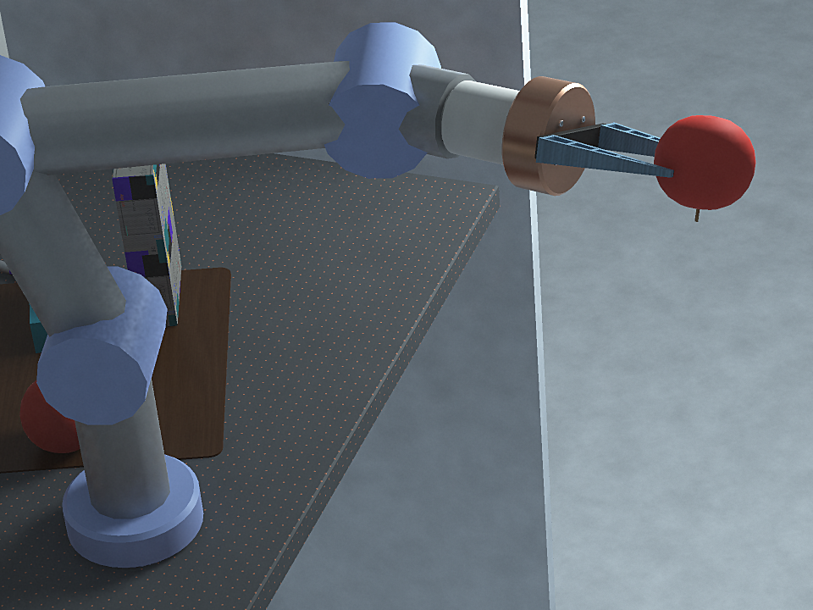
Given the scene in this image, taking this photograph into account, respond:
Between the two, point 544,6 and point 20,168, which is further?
point 544,6

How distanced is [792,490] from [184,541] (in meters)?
1.370

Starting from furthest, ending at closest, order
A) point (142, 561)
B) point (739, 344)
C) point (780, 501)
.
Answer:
point (739, 344) > point (780, 501) > point (142, 561)

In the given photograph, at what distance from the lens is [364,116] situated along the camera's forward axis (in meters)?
1.805

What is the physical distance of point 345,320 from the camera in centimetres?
217.7

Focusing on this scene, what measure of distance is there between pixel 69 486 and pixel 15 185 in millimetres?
338

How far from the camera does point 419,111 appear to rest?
70.63 inches

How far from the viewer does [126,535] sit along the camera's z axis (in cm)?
190.7

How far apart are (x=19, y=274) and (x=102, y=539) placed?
0.808ft

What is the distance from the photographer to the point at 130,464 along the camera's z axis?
1892mm

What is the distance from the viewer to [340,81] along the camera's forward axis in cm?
180.9

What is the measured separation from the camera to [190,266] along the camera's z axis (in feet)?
7.426

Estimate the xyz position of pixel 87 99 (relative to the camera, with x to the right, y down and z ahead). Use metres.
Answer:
(-0.234, -0.151, 1.750)

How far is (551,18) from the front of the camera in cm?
415.8

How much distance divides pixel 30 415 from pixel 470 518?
0.811 m

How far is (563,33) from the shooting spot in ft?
13.493

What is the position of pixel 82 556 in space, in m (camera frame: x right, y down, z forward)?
(-0.263, 0.204, 1.936)

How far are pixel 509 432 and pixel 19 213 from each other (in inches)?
38.13

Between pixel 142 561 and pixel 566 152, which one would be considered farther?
pixel 142 561

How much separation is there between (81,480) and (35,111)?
0.367 meters

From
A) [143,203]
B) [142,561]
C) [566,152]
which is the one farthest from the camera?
[143,203]

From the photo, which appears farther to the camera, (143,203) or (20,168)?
(143,203)

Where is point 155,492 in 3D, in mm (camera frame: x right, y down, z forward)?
(-202, 151, 1922)
